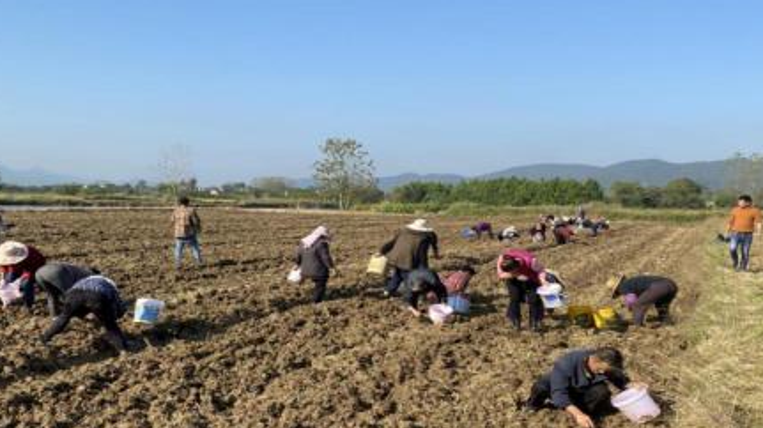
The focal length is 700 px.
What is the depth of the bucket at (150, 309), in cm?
809.4
